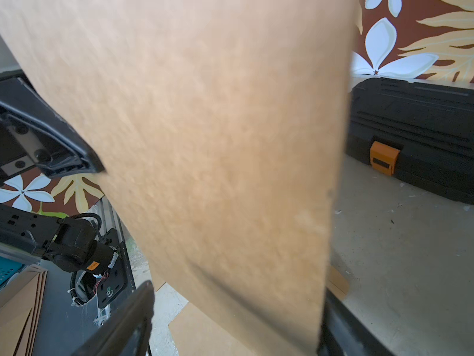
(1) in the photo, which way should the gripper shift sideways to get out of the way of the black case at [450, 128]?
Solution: left
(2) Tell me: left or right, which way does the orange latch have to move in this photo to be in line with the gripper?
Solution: left
